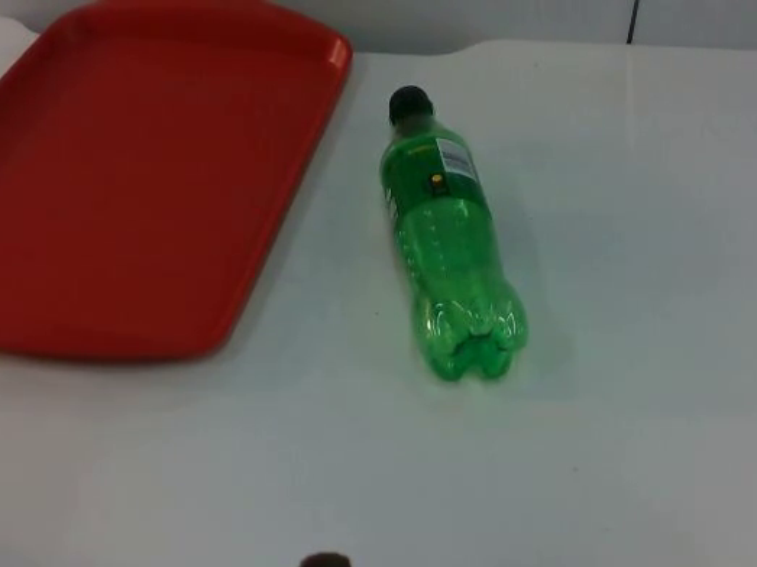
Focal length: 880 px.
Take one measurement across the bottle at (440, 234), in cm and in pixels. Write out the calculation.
Real span ≈ 5.6 cm
Endpoints: (399, 249), (490, 218)
Apparent span = sqrt((490 - 399)^2 + (249 - 218)^2) = 96 px
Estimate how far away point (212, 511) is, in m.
0.45
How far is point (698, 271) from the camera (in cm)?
54.5
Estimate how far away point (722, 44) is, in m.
0.69
